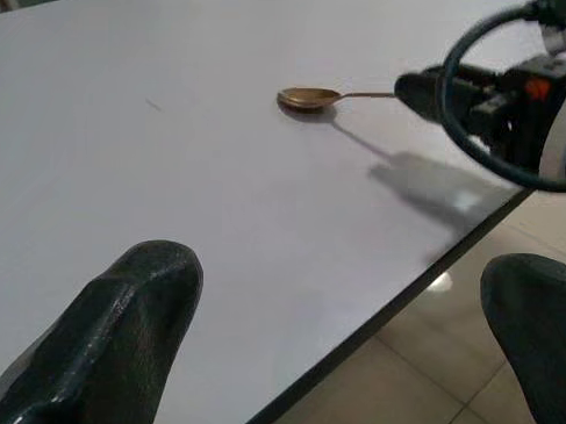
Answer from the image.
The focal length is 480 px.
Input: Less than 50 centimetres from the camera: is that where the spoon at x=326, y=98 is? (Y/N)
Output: Y.
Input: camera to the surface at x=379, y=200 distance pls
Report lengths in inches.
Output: 10.8 inches.
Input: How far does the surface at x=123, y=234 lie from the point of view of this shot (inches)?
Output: 10.1 inches.
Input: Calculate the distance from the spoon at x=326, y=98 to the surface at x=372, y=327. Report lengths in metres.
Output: 0.212 metres.
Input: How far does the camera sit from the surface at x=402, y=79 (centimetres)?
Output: 30.6 centimetres.
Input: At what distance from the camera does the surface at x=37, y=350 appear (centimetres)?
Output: 6.3 centimetres.
